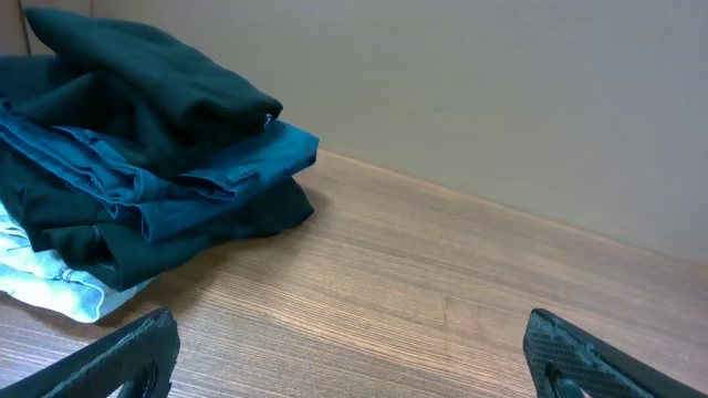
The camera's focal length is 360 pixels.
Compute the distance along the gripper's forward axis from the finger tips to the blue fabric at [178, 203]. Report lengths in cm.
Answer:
17.7 centimeters ahead.
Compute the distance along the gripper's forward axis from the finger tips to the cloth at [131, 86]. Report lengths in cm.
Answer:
20.0 centimeters ahead.
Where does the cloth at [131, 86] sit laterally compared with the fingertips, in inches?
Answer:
6.5 inches left or so.
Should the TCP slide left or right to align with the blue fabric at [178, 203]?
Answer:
left
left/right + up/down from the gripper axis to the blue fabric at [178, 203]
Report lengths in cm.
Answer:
You'd move 13.6 centimeters left and 5.3 centimeters down.
